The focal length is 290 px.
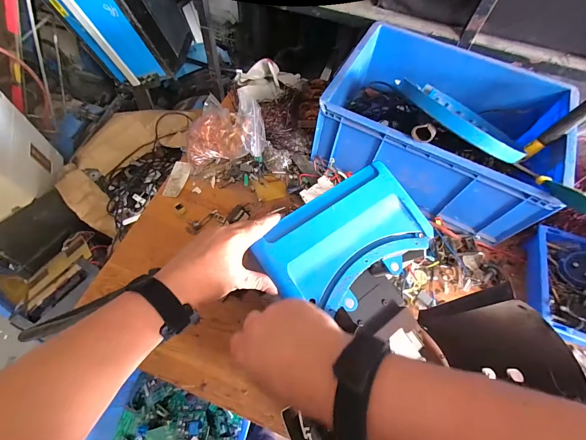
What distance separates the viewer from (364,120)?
0.572 metres

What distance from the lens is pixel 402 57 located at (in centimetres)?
77.6

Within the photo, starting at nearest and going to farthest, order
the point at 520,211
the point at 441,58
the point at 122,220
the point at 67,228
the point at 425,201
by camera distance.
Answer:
the point at 520,211
the point at 425,201
the point at 441,58
the point at 122,220
the point at 67,228

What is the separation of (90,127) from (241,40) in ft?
2.593

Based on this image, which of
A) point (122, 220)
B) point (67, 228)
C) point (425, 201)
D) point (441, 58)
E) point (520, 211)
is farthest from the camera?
point (67, 228)

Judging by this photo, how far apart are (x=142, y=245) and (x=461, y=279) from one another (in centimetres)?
67.5

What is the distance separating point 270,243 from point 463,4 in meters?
0.729

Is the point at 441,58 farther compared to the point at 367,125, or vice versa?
the point at 441,58

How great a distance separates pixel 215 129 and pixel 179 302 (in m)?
0.492

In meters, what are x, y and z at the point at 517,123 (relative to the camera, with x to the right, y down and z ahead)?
(0.547, -0.235, 0.738)

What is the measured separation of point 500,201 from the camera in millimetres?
574

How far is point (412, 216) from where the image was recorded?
39.5 cm

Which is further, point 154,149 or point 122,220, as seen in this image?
point 154,149

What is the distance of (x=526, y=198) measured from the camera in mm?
531

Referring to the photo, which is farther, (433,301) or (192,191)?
(192,191)

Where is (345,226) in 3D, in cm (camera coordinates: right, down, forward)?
(6.6, 0.8, 37.7)

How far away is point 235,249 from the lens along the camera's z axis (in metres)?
0.317

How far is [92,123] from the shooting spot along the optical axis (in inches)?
45.33

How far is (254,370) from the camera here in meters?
0.239

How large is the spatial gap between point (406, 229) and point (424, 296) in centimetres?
27.5

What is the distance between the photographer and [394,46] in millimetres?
767

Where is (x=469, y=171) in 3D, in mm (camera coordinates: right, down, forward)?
(322, -87, 547)

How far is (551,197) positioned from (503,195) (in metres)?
0.069
